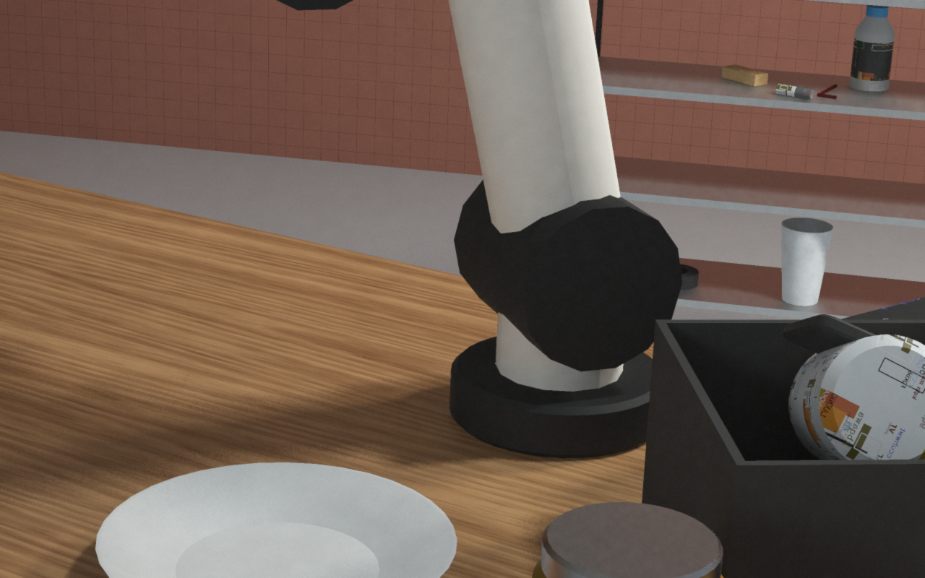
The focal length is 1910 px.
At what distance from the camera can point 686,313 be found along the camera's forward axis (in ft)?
11.63

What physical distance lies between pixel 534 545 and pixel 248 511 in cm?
16.5

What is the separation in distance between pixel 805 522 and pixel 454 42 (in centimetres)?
344.4

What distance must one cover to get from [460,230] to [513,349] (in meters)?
0.09

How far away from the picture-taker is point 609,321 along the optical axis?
3.889 feet

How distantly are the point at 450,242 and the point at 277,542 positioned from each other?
2846mm

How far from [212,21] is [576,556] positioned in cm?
373.7

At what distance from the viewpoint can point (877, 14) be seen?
262.2cm

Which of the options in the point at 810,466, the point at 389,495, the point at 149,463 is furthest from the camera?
the point at 149,463

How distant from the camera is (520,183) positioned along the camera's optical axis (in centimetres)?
116.6

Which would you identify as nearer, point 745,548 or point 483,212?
point 745,548

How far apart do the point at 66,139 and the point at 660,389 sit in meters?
3.64

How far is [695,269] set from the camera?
108.59 inches

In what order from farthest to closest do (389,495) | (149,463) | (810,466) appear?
(149,463) > (389,495) > (810,466)

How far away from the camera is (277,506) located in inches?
43.33

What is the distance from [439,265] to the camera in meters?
3.76

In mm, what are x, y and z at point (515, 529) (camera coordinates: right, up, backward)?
(31, -139, -1104)

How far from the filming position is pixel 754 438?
1.12m

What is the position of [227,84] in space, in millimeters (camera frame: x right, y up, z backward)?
(-548, 477, -4440)

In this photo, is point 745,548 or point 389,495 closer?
point 745,548

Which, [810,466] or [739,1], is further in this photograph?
[739,1]

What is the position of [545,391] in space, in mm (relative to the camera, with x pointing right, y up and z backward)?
(53, -65, -1212)

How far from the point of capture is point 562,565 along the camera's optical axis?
0.78 m
